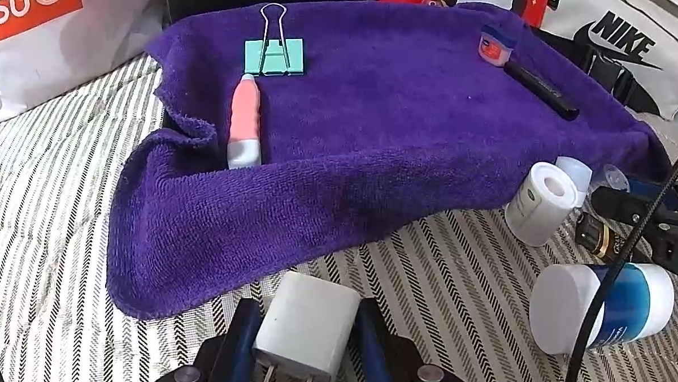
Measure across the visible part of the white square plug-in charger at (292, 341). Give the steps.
Actual span ≈ 2.6 cm
Opposite edges: (259, 331), (342, 358)
Apparent span = √((342 - 259)² + (358 - 331)²) = 87 px
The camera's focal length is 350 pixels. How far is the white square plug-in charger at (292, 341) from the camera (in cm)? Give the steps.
Depth = focal length × actual span / apparent span = 350 × 2.6 / 87 = 10.5 cm
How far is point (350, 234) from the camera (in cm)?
13.9
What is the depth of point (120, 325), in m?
0.121
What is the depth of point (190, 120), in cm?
14.2
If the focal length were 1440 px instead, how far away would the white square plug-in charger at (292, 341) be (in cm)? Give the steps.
Depth = focal length × actual span / apparent span = 1440 × 2.6 / 87 = 43.0 cm
